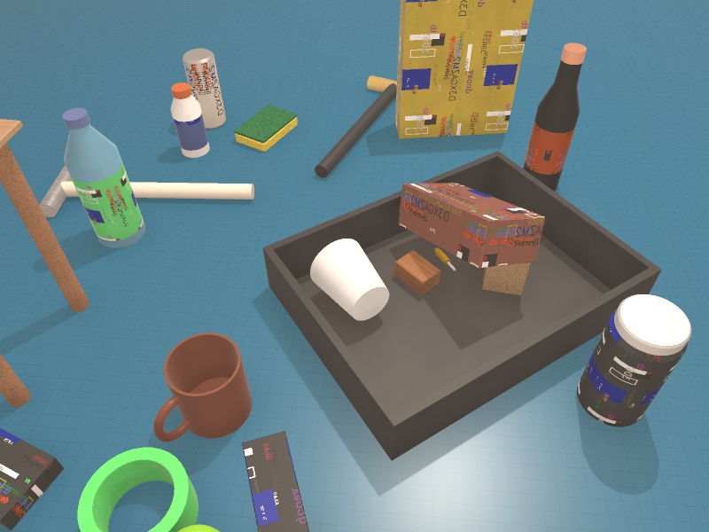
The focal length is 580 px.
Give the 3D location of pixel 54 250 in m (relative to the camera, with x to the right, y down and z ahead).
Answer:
(-0.362, -0.019, 0.705)

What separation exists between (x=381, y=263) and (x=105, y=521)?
18.14 inches

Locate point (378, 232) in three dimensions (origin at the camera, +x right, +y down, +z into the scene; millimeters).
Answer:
(35, -48, 849)

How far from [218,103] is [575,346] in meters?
0.733

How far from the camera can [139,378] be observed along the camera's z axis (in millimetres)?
707

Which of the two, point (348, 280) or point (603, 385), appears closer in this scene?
point (603, 385)

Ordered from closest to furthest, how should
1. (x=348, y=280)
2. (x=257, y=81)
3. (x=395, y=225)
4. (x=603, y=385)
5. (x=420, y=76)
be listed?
(x=603, y=385)
(x=348, y=280)
(x=395, y=225)
(x=420, y=76)
(x=257, y=81)

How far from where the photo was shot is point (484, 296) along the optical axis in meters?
0.788

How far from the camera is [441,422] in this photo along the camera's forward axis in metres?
0.639

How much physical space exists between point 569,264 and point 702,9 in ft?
3.378

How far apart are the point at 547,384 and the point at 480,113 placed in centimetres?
53.0

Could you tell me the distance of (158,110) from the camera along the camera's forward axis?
113.3cm

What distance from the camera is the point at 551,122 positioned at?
33.51 inches

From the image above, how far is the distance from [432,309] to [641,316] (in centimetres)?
26.8

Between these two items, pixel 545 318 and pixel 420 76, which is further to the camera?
pixel 420 76

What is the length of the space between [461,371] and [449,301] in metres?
0.113

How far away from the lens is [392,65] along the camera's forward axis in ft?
4.102

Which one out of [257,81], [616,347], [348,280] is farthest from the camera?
[257,81]

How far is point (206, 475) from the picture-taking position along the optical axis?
621 millimetres

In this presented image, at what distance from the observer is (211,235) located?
2.896 ft

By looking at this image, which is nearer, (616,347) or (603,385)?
(616,347)

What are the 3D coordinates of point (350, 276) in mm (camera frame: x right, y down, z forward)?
(-5, 13, 721)

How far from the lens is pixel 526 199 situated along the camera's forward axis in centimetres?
87.1
